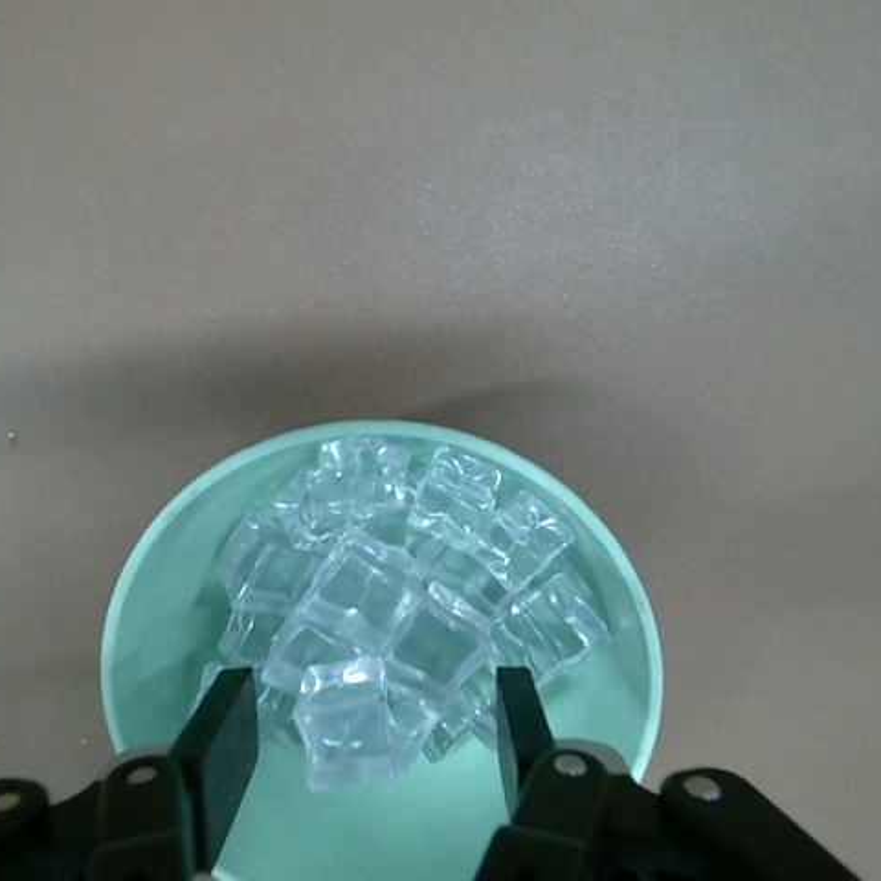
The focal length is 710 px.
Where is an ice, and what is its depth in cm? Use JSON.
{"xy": [450, 509], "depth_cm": 18.2}
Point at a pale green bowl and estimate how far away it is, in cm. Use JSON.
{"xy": [426, 825], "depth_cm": 20.1}
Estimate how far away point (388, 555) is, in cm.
19.0
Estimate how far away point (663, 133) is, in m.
0.191
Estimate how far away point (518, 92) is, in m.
0.190
